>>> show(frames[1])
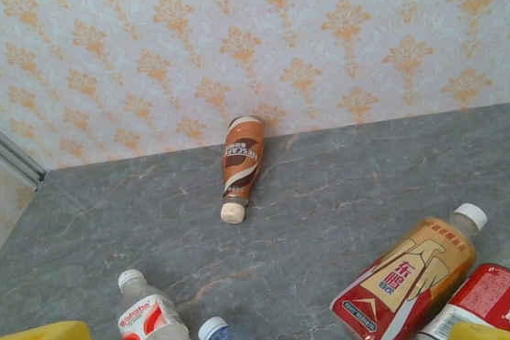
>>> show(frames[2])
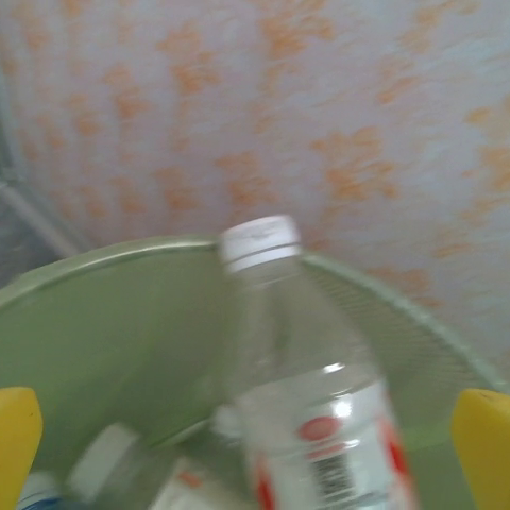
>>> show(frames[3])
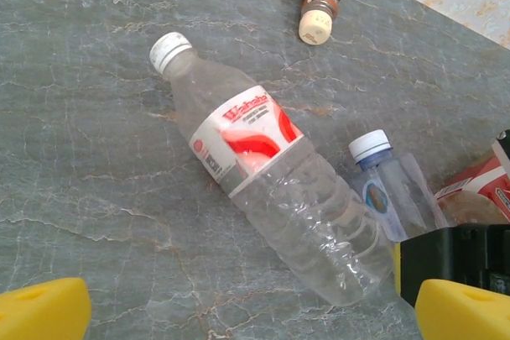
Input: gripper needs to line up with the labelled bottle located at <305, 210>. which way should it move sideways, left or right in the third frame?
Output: Right
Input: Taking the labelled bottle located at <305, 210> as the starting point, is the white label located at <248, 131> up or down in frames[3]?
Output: Up
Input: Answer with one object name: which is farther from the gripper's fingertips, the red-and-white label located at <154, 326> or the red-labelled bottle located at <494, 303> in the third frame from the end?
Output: The red-and-white label
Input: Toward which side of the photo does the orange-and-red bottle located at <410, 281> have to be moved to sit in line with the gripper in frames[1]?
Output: Left
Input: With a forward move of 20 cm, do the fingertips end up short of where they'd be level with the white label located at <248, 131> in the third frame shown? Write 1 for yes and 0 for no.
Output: 0
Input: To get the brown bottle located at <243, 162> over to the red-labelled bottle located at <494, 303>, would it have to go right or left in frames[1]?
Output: Right
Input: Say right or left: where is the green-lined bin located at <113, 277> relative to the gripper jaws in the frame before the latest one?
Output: Left
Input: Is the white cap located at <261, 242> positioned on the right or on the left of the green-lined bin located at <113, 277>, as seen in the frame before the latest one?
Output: Right
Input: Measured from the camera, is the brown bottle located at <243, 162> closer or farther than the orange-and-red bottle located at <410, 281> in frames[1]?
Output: Farther
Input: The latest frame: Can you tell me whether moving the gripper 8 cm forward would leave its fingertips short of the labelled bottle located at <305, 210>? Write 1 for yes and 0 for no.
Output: 1
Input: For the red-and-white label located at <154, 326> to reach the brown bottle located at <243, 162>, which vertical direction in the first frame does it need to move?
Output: Up
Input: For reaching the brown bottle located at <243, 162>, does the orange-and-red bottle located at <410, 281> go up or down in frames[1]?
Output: Up
